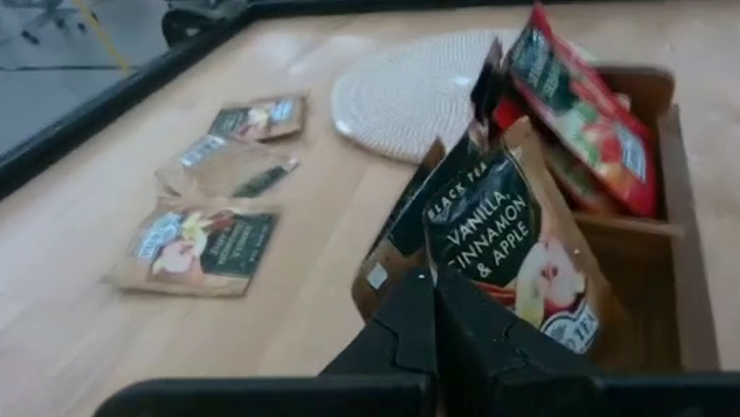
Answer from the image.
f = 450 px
Judge whether the red sachet seen at (578,113) lies more than 300 mm away from the camera.
(A) Yes (B) No
B
Report the depth value at the brown wooden tray seen at (681,195).
(A) 146 mm (B) 507 mm (C) 272 mm (D) 945 mm
A
If you measured from the camera, how much farther would the point at (3,194) be than the dark sachet seen at (517,242)?
(A) 201 mm (B) 412 mm (C) 98 mm (D) 48 mm
A
distance camera the point at (363,165)
(A) 520 mm (B) 273 mm (C) 144 mm
B
